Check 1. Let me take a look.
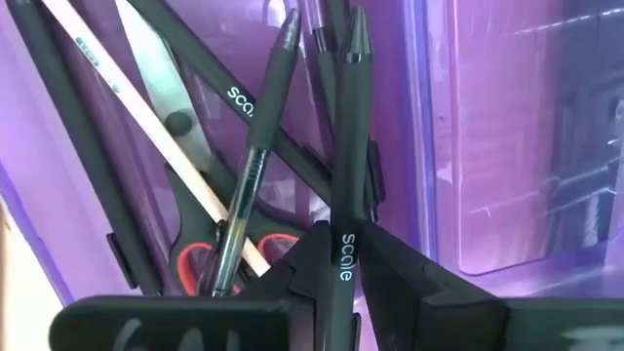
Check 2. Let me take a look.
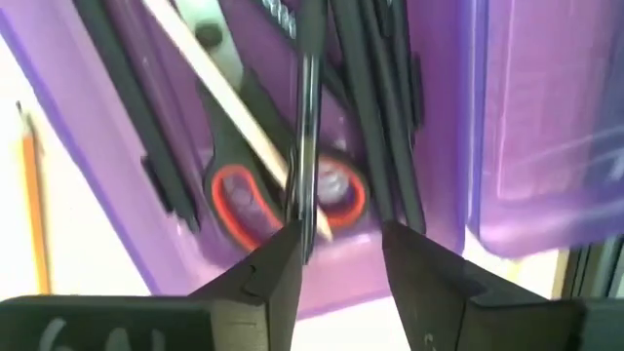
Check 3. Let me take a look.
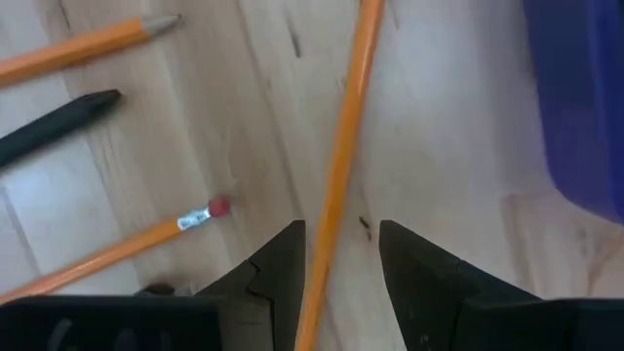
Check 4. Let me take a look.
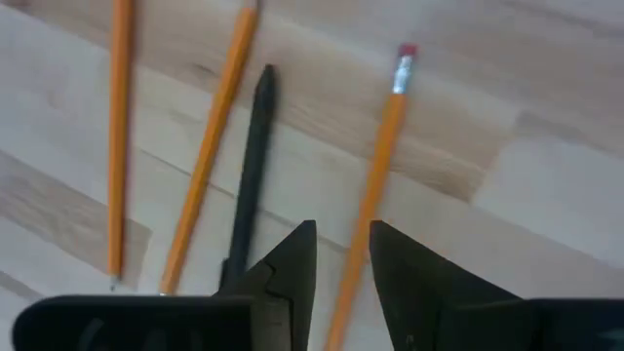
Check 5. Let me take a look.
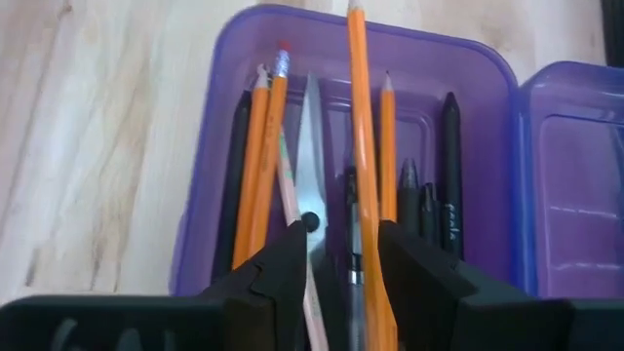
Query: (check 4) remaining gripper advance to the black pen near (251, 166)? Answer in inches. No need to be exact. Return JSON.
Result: {"answer_in": 2}
